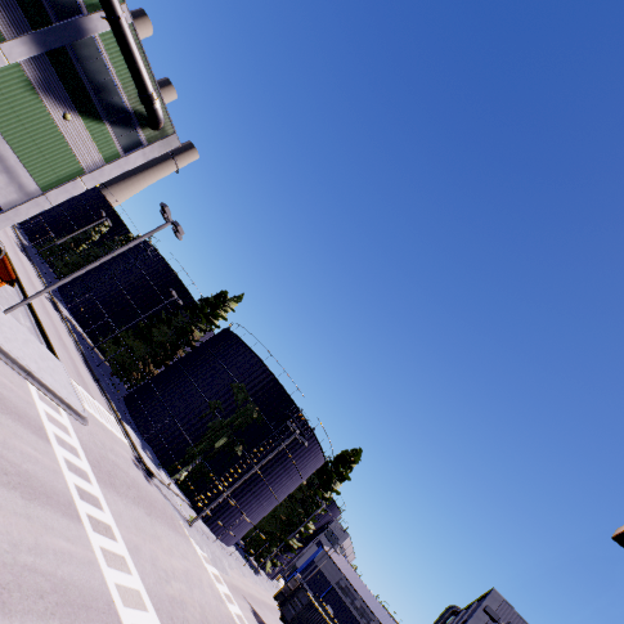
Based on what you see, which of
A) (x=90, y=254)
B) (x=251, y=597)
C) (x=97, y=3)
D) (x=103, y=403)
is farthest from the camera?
(x=90, y=254)

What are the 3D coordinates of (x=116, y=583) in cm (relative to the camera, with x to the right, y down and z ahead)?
(-634, 876, 1330)

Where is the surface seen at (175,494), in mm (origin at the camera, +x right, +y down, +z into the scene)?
(-10656, 14180, 31996)

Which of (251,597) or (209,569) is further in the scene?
(251,597)

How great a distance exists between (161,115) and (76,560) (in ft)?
86.2

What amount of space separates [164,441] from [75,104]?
972 inches

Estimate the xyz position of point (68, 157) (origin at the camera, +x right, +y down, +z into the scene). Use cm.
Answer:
(-1610, -1021, 2711)

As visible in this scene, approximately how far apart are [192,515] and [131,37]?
1322 inches

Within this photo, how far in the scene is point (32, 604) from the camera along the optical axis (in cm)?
901

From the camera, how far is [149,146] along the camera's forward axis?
29.8 metres

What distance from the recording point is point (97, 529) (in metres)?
14.7

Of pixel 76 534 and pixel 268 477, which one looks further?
pixel 268 477

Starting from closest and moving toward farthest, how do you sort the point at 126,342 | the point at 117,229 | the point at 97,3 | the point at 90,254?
the point at 97,3 < the point at 126,342 < the point at 90,254 < the point at 117,229

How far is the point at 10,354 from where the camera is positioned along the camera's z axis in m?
17.7

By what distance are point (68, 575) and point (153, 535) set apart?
33.4ft

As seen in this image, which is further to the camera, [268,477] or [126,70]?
[268,477]

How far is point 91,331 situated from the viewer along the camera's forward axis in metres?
47.0

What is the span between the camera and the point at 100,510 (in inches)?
639

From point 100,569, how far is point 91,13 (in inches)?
1115

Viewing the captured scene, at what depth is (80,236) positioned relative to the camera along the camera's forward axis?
58.6m

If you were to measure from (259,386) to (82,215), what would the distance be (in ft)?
143

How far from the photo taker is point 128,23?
79.2 ft

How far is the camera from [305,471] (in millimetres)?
41158
